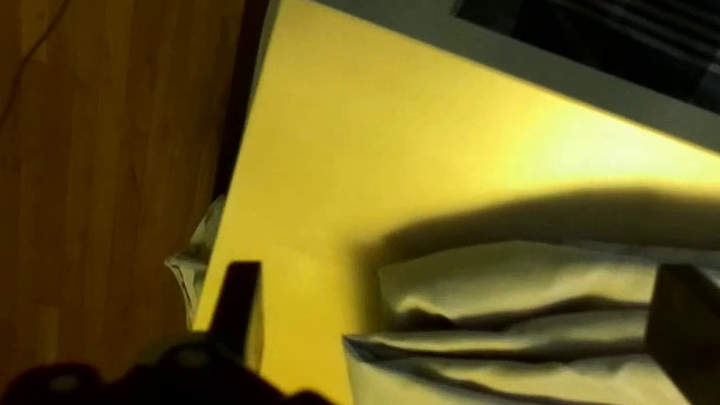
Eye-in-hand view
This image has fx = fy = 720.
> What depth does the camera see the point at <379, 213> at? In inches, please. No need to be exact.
10 inches.
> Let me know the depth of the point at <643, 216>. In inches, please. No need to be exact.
10 inches.
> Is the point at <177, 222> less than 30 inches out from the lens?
No.
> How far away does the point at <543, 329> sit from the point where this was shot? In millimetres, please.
223 millimetres.
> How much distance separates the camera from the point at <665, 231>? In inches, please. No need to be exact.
10 inches.
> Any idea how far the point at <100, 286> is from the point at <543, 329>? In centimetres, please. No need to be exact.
169 centimetres.
